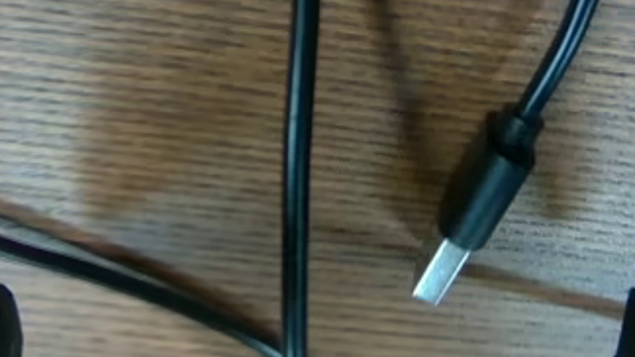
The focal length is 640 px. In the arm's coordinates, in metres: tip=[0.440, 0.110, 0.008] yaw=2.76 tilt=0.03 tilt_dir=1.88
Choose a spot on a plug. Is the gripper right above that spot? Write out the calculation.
Plug: pixel (494, 169)
Where the gripper would land: (326, 245)
Gap right in the image: about 0.024 m
Gap up in the image: about 0.023 m
Image right, in the arm's axes = (cos(yaw), sin(yaw)) = (cos(2.76), sin(2.76)) = (-0.928, 0.372)
Image up, in the arm's axes = (-sin(yaw), cos(yaw)) = (-0.372, -0.928)
Move = gap right * image right + gap up * image up = 0.024 * (-0.928, 0.372) + 0.023 * (-0.372, -0.928) = (-0.031, -0.012) m
Target = tip + move = (0.440, 0.110) + (-0.031, -0.012) = (0.409, 0.098) m
Length of the move = sqrt((-0.031)^2 + (-0.012)^2) = 0.033 m
Lined up (within 0.02 m)? 0.033 >= 0.02, so no
